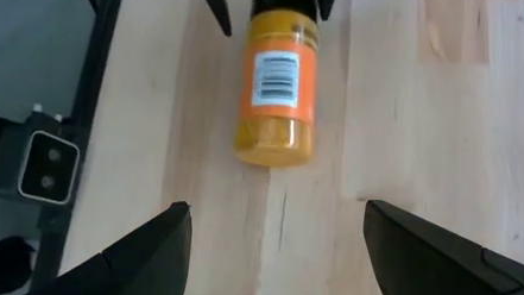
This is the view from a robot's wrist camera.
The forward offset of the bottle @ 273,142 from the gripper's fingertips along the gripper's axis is 106mm.
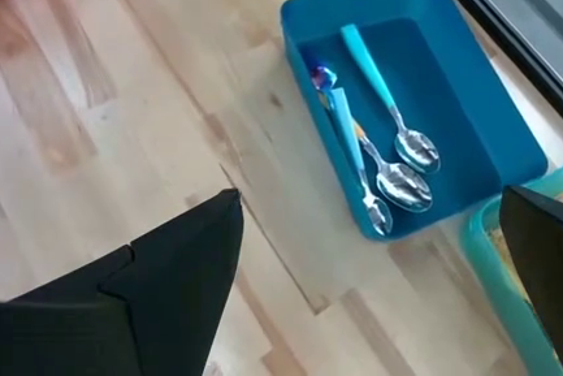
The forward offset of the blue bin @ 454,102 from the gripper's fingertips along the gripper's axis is 372mm.
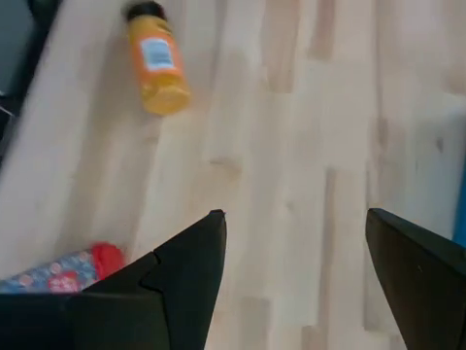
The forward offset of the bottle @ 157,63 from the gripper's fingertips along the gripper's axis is 219mm.
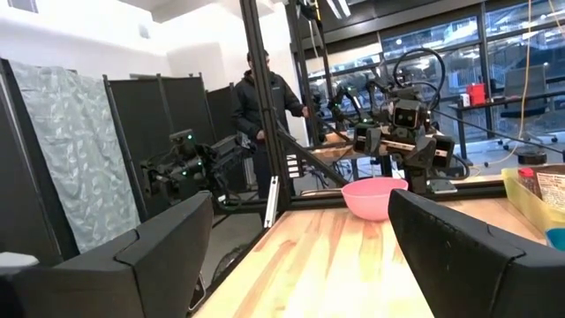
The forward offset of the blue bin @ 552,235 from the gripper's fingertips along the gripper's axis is 215mm.
